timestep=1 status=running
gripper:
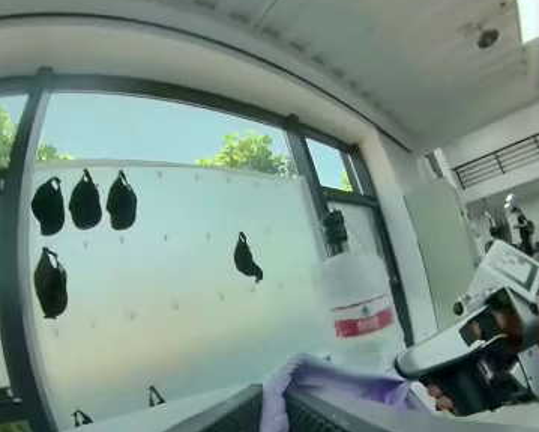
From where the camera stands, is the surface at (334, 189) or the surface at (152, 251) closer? surface at (152, 251)
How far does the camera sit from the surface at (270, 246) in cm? 130.9
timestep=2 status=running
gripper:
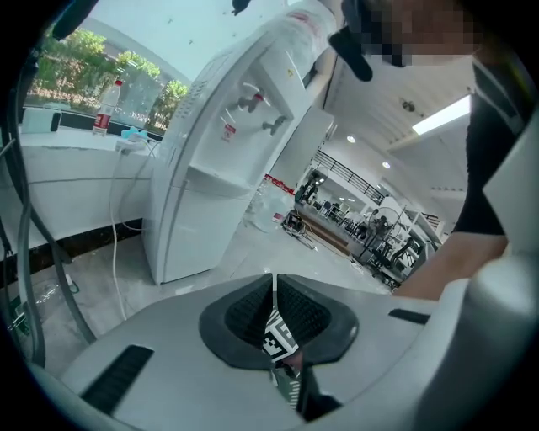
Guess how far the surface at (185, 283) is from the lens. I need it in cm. 41.5
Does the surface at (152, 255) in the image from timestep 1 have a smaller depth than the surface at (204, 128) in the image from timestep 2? no
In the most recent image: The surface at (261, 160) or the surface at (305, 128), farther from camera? surface at (305, 128)
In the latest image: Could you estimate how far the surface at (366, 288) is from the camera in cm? 135.9
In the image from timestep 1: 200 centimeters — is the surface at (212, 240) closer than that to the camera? yes
